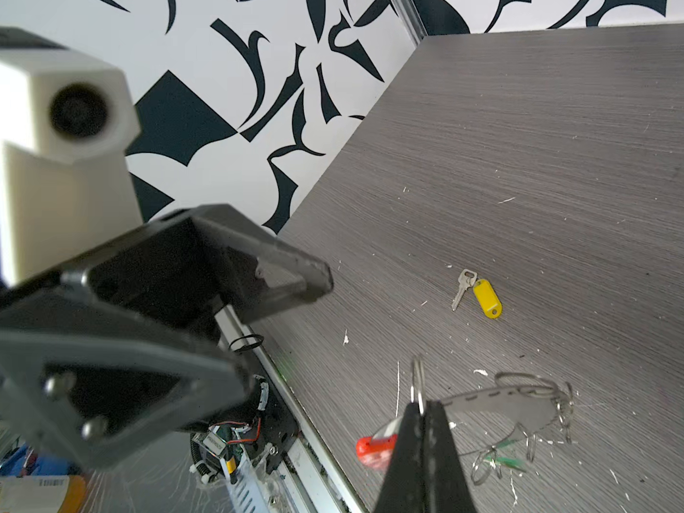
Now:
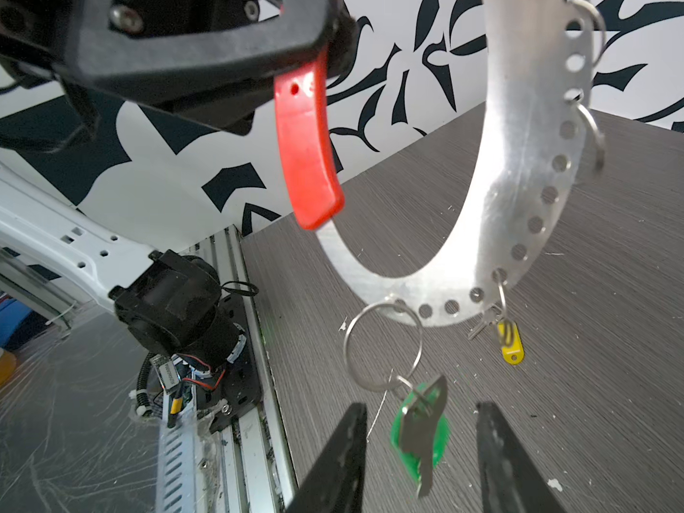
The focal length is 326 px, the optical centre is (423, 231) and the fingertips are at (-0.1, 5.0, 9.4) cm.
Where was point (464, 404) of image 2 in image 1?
[463, 367]
